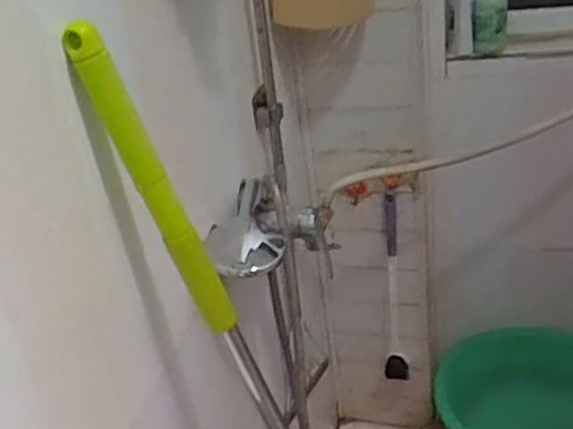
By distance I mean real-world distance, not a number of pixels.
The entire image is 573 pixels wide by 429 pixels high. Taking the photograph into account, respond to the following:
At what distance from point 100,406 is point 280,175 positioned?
0.62 metres

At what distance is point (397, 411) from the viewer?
5.731 feet

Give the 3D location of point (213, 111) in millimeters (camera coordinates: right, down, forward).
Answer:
(-105, -148, 1004)

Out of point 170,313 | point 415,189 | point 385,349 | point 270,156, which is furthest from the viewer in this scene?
point 385,349

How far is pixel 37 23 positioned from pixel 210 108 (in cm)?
43.7

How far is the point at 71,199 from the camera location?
0.61 metres

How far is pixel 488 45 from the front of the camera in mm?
1503

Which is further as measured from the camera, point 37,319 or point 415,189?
point 415,189

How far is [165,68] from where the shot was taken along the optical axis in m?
0.92

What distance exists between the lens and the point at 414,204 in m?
1.50

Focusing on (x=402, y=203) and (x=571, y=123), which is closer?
(x=571, y=123)

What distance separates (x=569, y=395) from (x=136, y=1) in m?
1.35

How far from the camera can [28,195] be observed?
1.872 ft

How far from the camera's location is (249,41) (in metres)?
1.11

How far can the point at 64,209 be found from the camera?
60.7 centimetres

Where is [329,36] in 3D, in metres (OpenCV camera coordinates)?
(0.074, -0.306, 1.203)

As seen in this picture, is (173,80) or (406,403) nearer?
(173,80)

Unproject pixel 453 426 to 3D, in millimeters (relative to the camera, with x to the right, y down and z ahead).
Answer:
(369, 469, 1549)

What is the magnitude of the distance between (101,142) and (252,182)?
0.47m

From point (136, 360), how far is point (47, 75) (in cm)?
31.3

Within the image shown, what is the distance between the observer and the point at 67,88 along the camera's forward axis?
60.3 cm

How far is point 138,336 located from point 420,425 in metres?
1.22

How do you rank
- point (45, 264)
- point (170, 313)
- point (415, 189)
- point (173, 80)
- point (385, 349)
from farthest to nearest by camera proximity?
point (385, 349) > point (415, 189) > point (173, 80) > point (170, 313) > point (45, 264)
